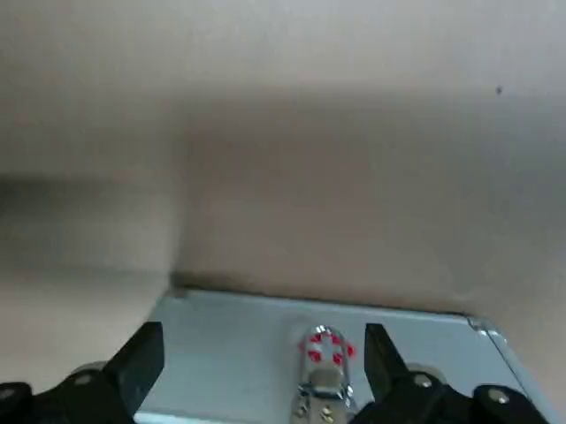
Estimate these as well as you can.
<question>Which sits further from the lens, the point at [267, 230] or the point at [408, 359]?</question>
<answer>The point at [267, 230]</answer>
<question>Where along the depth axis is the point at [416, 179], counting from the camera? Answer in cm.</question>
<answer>22.1cm</answer>
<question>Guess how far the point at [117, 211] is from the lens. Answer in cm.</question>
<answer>25.2cm</answer>
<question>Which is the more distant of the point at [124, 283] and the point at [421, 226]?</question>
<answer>The point at [124, 283]</answer>
